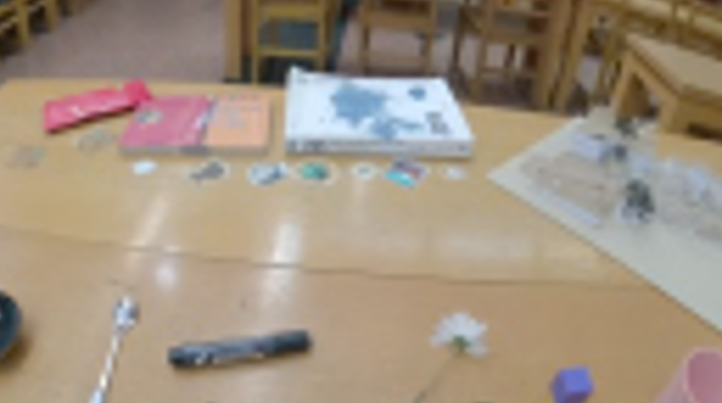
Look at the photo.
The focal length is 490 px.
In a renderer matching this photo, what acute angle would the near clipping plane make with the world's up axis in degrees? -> 39°.
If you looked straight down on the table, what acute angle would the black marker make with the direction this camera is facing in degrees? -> 68°.
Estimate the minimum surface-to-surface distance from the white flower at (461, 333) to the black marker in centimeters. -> 12 cm.
